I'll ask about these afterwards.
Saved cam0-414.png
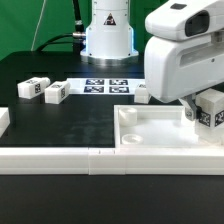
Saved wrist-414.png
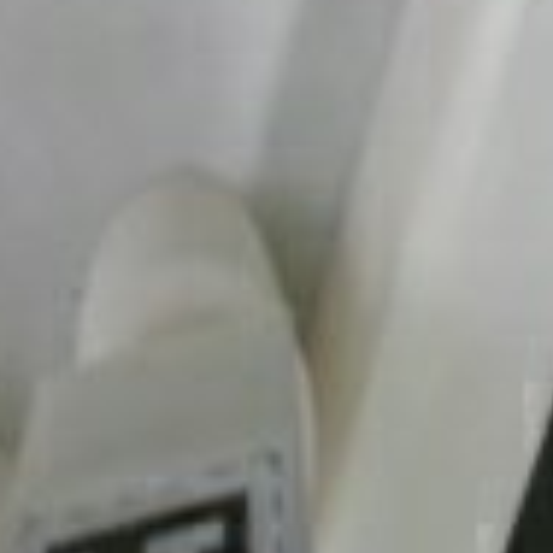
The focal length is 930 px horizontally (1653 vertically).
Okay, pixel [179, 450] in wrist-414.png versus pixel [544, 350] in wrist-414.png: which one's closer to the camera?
Pixel [179, 450] in wrist-414.png.
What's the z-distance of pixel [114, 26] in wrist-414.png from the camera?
138 millimeters.
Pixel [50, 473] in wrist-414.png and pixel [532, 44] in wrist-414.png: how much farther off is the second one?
28 millimeters.
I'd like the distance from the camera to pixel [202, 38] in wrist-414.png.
140 millimeters.
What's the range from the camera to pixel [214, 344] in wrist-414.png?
106 millimeters.
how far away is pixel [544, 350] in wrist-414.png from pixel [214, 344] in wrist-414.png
51 millimeters.
